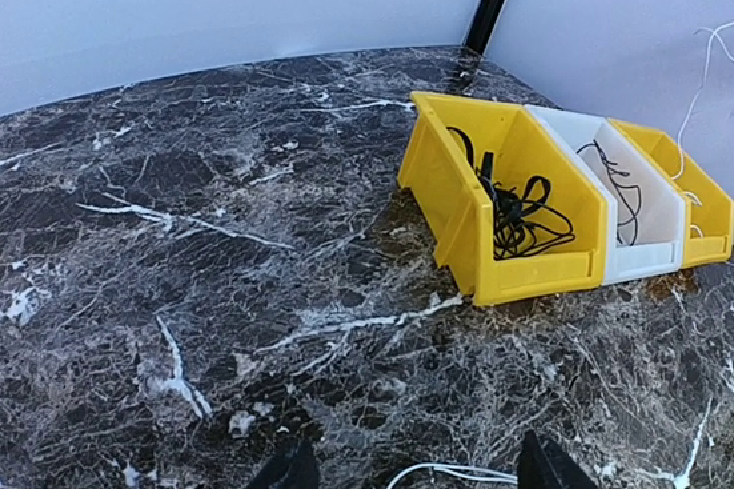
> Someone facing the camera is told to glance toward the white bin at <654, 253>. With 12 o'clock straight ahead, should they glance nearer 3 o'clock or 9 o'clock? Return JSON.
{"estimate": "9 o'clock"}
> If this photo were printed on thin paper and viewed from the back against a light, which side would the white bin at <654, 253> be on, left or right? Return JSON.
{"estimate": "left"}
